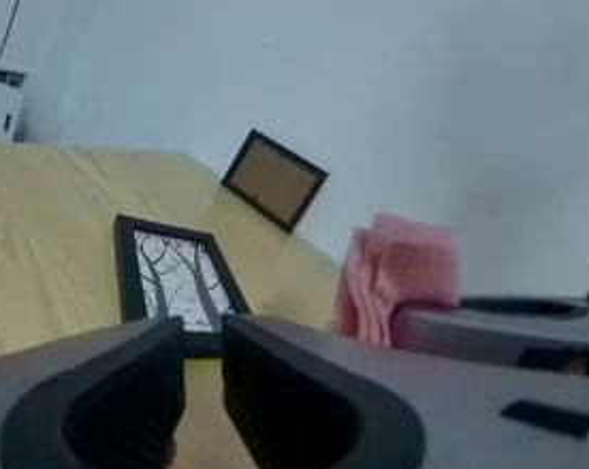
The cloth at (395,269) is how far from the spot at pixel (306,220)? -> 38.4 cm
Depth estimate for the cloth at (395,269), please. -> 15.7 cm
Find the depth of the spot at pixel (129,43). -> 60.0 cm
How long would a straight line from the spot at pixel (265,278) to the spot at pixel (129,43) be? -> 64.6 cm
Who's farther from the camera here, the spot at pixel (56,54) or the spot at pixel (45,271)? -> The spot at pixel (56,54)
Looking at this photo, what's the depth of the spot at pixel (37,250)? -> 20.6 cm
